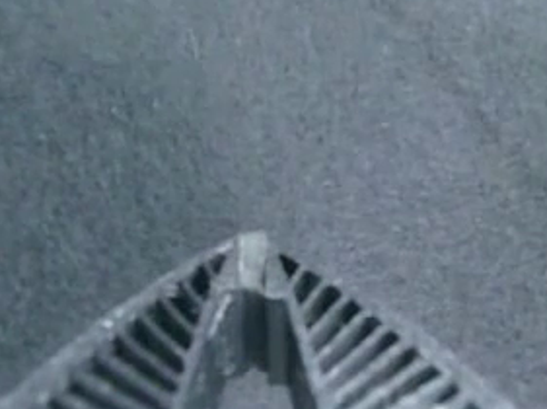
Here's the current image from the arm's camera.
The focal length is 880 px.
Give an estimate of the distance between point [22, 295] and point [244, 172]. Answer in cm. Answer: 4.4 centimeters.
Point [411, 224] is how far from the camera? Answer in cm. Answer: 16.5 centimeters.
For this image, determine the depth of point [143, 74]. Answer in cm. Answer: 16.8 centimeters.
